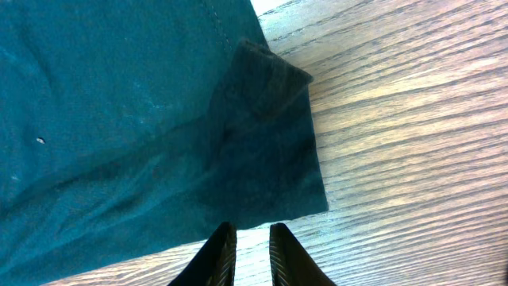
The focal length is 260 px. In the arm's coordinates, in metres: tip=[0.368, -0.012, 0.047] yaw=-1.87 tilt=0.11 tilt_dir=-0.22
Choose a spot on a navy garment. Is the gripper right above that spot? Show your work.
Navy garment: pixel (157, 143)
Spot straight below the gripper: (253, 175)
Gap right in the picture ≈ -0.053 m
Gap up in the picture ≈ 0.018 m
Picture right, in the arm's axes = (cos(yaw), sin(yaw)) = (cos(-1.87), sin(-1.87)) = (-0.295, -0.956)
Picture up, in the arm's axes = (-sin(yaw), cos(yaw)) = (0.956, -0.295)
Move = gap right · picture right + gap up · picture up = -0.053 · (-0.295, -0.956) + 0.018 · (0.956, -0.295) = (0.033, 0.045) m
Target = tip + move = (0.368, -0.012) + (0.033, 0.045) = (0.401, 0.033) m
Length of the move = √(0.033² + 0.045²) = 0.056 m
Lined up (within 0.02 m)? 0.056 ≥ 0.02, so no
